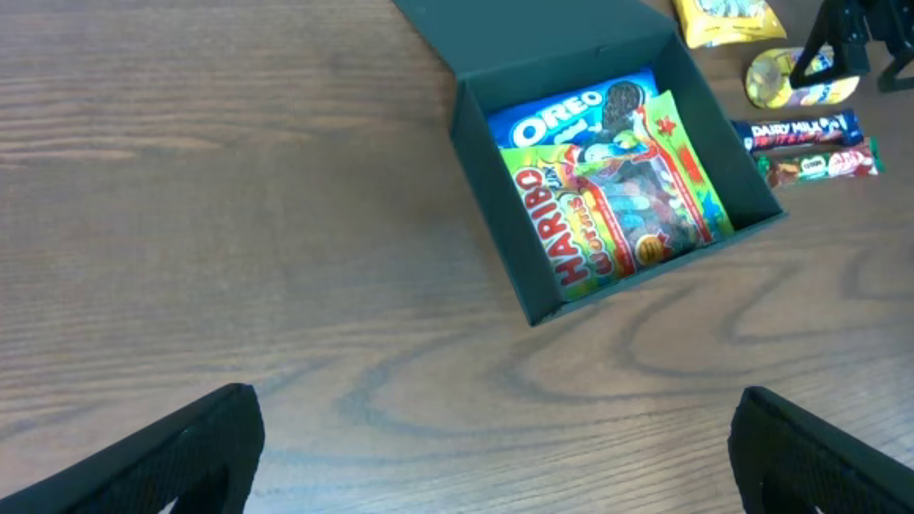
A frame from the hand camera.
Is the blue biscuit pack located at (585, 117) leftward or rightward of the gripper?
right
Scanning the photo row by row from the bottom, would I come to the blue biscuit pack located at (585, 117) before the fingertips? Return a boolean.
false
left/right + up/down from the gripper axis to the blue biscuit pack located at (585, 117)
right 3.1 in and down 1.3 in
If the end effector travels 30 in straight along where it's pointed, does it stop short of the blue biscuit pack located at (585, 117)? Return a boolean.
false
